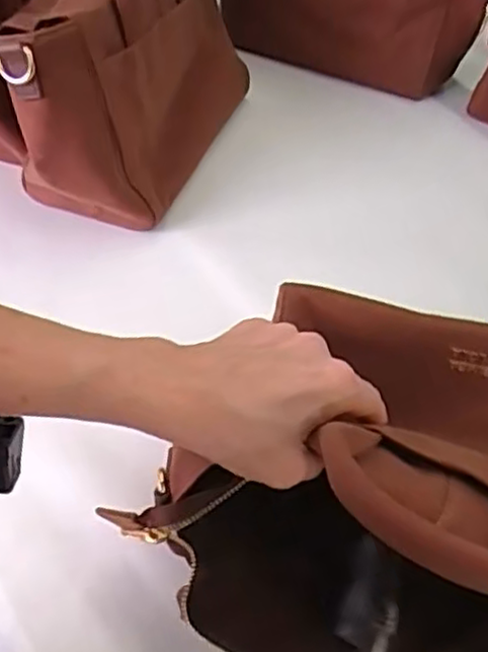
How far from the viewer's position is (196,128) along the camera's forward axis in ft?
2.07

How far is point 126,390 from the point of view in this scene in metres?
0.29

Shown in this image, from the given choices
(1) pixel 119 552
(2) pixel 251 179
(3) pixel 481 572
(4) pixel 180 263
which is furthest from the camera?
(2) pixel 251 179

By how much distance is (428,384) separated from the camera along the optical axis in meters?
0.41

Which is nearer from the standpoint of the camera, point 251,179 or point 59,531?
point 59,531

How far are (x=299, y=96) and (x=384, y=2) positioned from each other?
0.13 metres

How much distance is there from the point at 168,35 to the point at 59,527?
1.298 feet

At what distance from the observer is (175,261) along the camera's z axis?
0.59 metres

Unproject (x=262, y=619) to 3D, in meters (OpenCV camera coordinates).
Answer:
(0.010, 0.156, 0.379)

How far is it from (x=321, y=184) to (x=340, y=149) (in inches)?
2.49

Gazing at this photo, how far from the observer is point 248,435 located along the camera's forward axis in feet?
1.01

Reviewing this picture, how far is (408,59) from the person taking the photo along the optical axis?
0.77 meters

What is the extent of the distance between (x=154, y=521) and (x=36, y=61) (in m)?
0.31

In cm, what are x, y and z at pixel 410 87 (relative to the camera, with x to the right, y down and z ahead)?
(18.3, -26.1, 78.5)

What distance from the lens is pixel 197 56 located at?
0.63 meters

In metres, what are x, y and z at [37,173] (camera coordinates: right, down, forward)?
(-0.155, -0.114, 0.535)

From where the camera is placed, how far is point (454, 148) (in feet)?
2.33

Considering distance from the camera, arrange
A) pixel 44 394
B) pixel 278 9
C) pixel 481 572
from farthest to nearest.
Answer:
pixel 278 9 > pixel 44 394 > pixel 481 572

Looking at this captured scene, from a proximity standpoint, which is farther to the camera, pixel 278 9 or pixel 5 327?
pixel 278 9

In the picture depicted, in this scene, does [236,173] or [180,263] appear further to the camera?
[236,173]

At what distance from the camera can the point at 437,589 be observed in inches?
16.06

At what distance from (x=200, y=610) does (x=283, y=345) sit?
14.6 centimetres

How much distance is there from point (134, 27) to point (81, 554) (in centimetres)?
37.6
